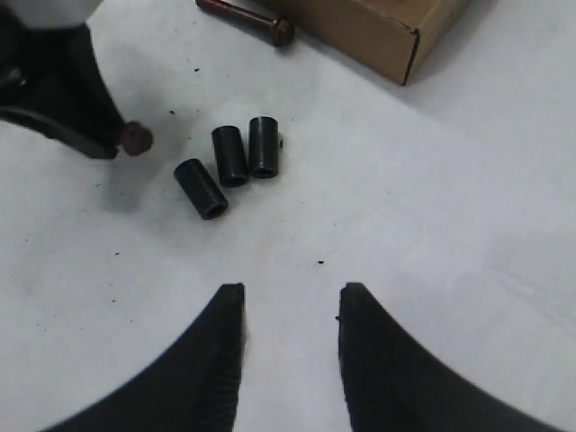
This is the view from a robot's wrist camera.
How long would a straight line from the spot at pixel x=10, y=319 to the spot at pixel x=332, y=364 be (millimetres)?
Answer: Around 182 millimetres, point to point.
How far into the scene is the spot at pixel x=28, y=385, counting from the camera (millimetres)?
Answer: Approximately 238 millimetres.
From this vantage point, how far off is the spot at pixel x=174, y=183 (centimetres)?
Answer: The spot at pixel x=174, y=183 sits about 27.0 centimetres away.
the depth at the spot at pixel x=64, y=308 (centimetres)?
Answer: About 25.0 centimetres.
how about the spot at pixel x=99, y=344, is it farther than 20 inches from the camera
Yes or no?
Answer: no
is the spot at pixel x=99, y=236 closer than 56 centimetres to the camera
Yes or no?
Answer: yes
